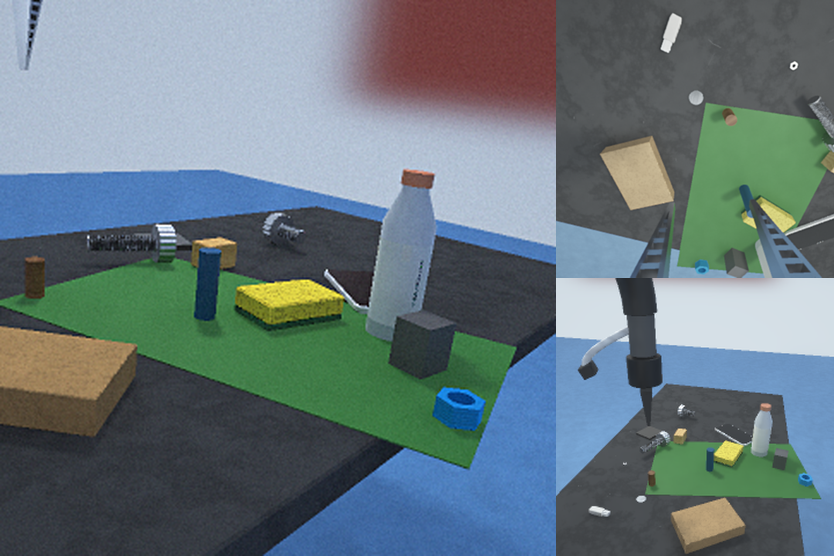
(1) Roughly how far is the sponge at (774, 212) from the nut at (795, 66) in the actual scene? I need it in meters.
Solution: 0.281 m.
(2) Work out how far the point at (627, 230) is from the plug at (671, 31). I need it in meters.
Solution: 0.426 m.
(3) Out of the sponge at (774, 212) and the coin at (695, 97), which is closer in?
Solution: The coin.
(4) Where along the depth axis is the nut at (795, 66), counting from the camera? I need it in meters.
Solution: 0.296 m.
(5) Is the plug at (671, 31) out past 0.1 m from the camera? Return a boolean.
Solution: True
